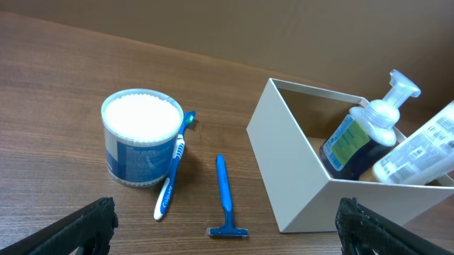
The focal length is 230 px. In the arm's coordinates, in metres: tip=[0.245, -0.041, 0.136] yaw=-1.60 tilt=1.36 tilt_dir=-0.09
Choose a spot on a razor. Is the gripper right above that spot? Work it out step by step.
Razor: pixel (225, 195)
Going straight down, the gripper lands: below the image
Offset right in the image ≈ 0.039 m
Offset up in the image ≈ 0.110 m
Image right, in the arm's axes = (cos(yaw), sin(yaw)) = (cos(-1.60), sin(-1.60)) = (-0.029, -1.000)
Image up, in the arm's axes = (-sin(yaw), cos(yaw)) = (1.000, -0.029)
Move = offset right × image right + offset up × image up = 0.039 × (-0.029, -1.000) + 0.110 × (1.000, -0.029) = (0.109, -0.042) m
Target = tip + move = (0.245, -0.041) + (0.109, -0.042) = (0.354, -0.083) m
Length of the move = √(0.109² + (-0.042)²) = 0.117 m
Lined up (within 0.02 m)? 0.117 ≥ 0.02, so no
